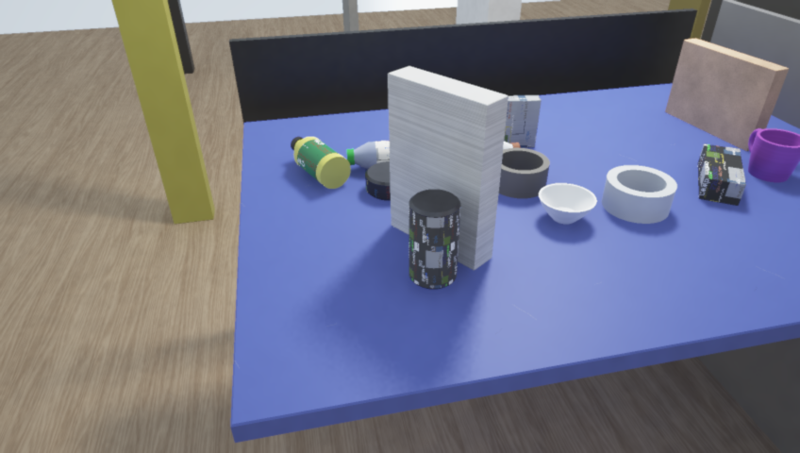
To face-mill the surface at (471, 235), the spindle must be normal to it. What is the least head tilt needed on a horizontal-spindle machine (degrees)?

about 0°

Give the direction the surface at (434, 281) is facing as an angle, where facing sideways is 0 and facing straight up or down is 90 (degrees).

about 0°

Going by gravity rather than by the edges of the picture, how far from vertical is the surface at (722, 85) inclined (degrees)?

about 0°

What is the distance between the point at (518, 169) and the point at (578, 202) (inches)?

about 6 inches

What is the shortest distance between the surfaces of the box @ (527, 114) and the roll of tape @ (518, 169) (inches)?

about 4 inches

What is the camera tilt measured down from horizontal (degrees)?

about 34°

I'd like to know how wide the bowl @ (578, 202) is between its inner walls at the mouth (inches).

about 3 inches

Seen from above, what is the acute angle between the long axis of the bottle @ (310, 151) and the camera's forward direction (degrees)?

about 35°

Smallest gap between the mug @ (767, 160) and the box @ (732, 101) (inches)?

about 1 inch

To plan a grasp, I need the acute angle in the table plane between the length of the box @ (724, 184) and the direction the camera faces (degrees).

about 24°

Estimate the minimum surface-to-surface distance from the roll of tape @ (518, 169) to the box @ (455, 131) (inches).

about 6 inches

